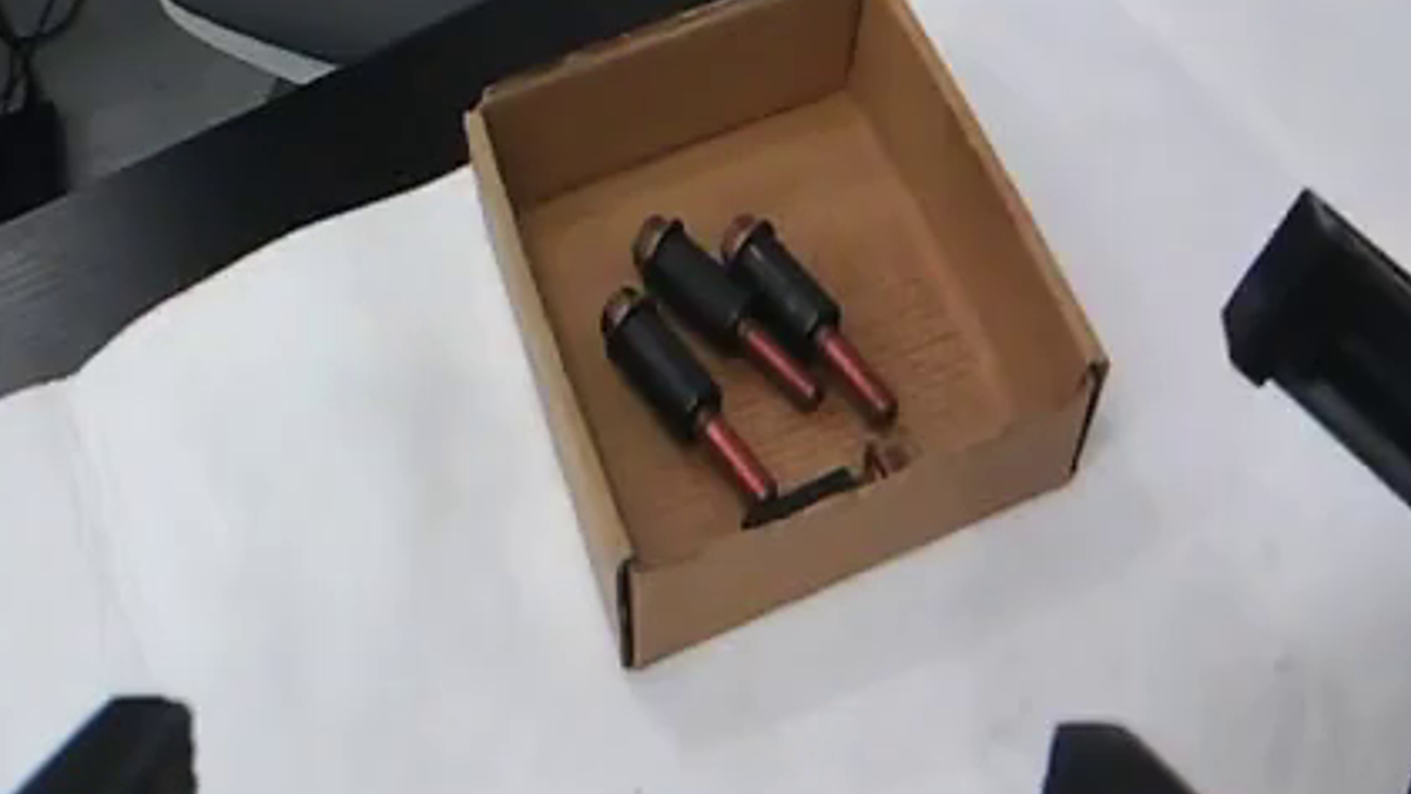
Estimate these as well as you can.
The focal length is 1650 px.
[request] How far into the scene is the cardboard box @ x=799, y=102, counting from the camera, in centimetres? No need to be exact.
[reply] 53 centimetres
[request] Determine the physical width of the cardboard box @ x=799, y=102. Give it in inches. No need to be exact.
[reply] 6 inches
